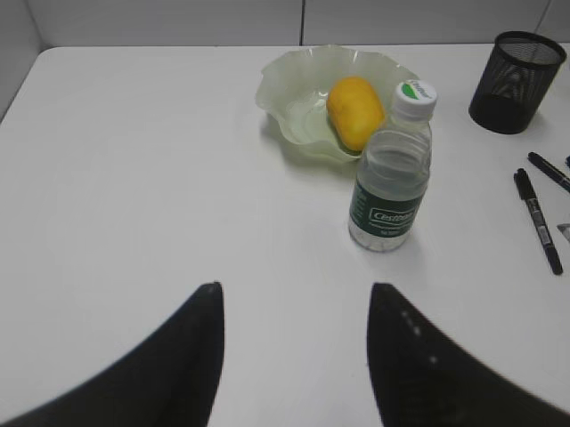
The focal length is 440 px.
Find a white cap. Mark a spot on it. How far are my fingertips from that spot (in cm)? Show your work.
Where the fingertips would meet: at (294, 326), depth ≈ 12.0 cm
White cap: at (414, 100), depth ≈ 31.7 cm
Ahead = object depth - fingertip depth = 31.7 - 12.0 = 19.7 cm
Right of the fingertips ≈ 9.1 cm
Down from the fingertips ≈ -10.6 cm
Distance = sqrt(ahead^2 + right^2 + down^2) = sqrt(19.7^2 + 9.1^2 + (-10.6)^2) = 24.2 cm
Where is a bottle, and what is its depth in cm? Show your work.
Position in the image: (393, 175)
Edge pixels: (360, 158), (429, 172)
Size in the image = sqrt((429 - 360)^2 + (172 - 158)^2) = 70 px
Actual size ≈ 5.7 cm
Depth = focal length * actual size / size in the image = 440 * 5.7 / 70 = 35.8 cm
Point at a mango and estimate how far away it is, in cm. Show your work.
Position in the image: (354, 107)
Edge pixels: (333, 124), (380, 100)
Size in the image = sqrt((380 - 333)^2 + (124 - 100)^2) = 53 px
Actual size ≈ 6.1 cm
Depth = focal length * actual size / size in the image = 440 * 6.1 / 53 = 50.6 cm
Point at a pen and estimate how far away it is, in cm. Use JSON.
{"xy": [527, 193], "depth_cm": 48.7}
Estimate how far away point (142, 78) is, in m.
0.61
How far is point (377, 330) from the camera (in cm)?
10.7
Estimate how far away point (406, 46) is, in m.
0.72
